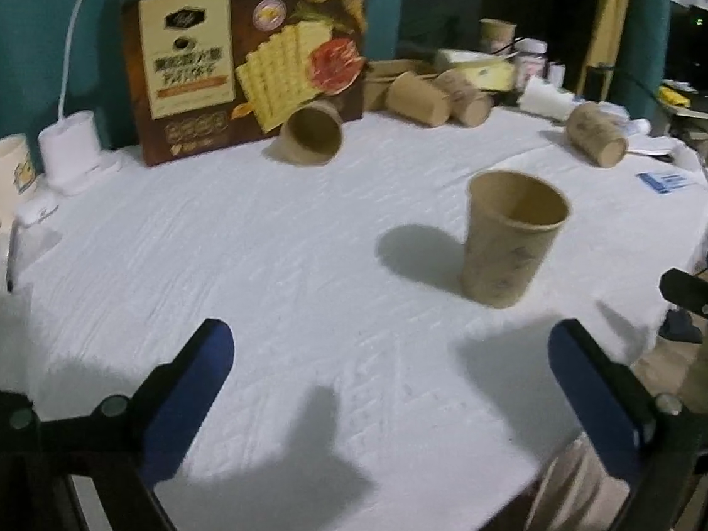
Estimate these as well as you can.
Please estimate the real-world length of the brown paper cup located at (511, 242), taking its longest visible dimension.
103 millimeters

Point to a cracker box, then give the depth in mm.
(283, 66), 477 millimeters

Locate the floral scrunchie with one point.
not in the image

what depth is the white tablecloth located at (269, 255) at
317 millimeters

